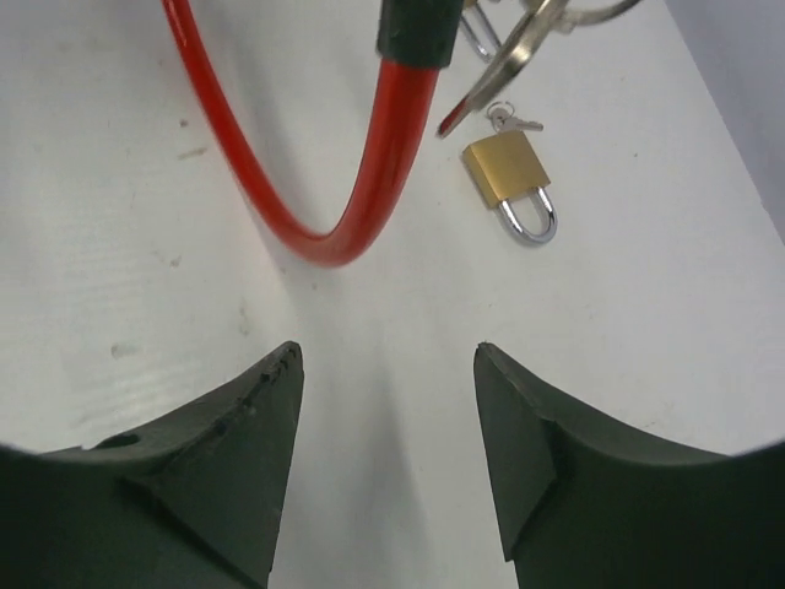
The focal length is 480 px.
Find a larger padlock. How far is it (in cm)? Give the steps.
Location: (505, 168)
Endpoints: (488, 137), (545, 242)
Span in pixels = √((545 − 488)² + (242 − 137)²) = 119 px
True span ≈ 7.2 cm
Depth = focal length × true span ÷ span in pixels = 480 × 7.2 ÷ 119 = 29.0 cm
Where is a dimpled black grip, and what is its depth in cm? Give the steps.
Location: (418, 30)
Endpoints: (379, 28), (455, 35)
Span in pixels = √((455 − 379)² + (35 − 28)²) = 76 px
True span ≈ 1.5 cm
Depth = focal length × true span ÷ span in pixels = 480 × 1.5 ÷ 76 = 9.5 cm
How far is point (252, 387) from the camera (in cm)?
10.4
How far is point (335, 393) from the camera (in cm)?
21.9
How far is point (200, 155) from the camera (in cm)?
22.7
